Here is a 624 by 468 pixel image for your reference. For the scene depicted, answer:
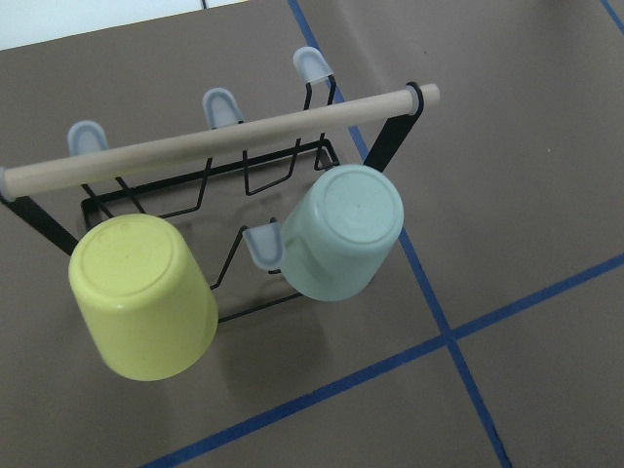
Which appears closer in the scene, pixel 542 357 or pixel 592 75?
pixel 542 357

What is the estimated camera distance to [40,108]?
427 mm

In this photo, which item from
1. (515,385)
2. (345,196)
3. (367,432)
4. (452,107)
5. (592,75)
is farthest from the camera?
(592,75)

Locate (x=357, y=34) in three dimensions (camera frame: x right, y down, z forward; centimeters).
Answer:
(5.1, -22.6, 50.7)

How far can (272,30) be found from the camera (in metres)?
0.493

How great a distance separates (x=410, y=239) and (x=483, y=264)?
7.5 cm

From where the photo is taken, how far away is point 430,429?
1.263 ft

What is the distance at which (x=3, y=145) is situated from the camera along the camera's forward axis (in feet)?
1.347

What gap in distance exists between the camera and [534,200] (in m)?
0.471

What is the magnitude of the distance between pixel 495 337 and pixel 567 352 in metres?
0.072

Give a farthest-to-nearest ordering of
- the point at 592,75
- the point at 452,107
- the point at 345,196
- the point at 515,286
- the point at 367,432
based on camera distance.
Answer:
1. the point at 592,75
2. the point at 452,107
3. the point at 515,286
4. the point at 367,432
5. the point at 345,196

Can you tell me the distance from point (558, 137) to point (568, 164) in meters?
0.032

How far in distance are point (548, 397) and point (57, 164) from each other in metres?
0.428

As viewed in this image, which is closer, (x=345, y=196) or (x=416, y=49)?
(x=345, y=196)

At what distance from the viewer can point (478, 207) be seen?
0.459 meters

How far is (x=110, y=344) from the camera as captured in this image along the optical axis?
24.7 cm

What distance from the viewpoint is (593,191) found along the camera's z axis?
48.4 cm

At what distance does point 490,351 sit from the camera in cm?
41.4

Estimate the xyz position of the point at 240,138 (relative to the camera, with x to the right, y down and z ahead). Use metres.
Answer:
(-0.039, -0.052, 0.243)

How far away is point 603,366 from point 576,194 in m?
0.176

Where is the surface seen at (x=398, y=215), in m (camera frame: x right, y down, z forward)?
(0.052, -0.012, 0.275)

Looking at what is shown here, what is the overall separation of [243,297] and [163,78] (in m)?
0.239

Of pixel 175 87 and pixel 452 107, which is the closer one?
pixel 175 87
